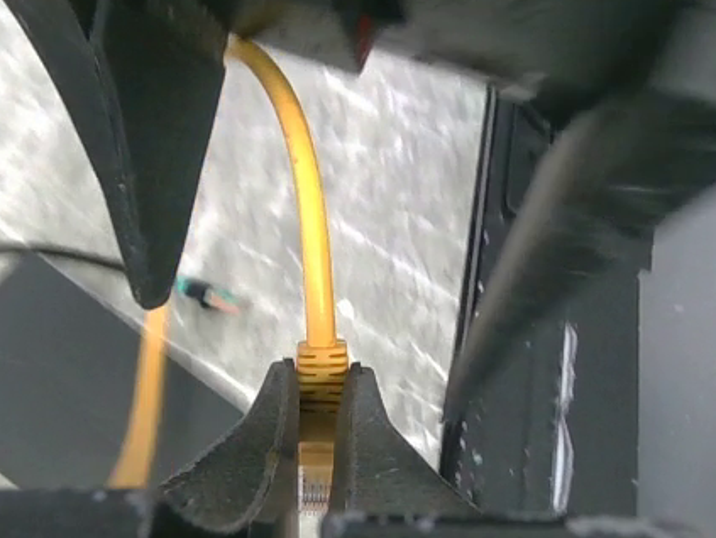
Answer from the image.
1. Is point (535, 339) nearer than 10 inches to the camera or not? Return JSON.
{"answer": false}
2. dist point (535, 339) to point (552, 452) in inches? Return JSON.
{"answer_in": 2.9}
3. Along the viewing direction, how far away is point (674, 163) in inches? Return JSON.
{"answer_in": 3.9}
